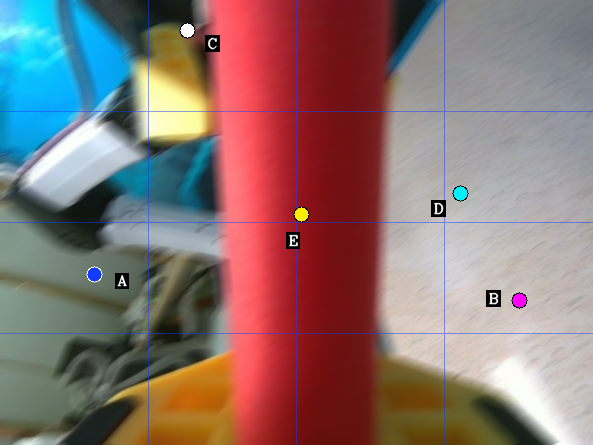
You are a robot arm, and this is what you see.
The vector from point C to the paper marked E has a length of 20 cm.
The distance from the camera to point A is 272 cm.
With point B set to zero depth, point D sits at 10 cm.
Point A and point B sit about 299 cm from each other.
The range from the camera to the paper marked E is 4 cm.
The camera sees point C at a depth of 19 cm.
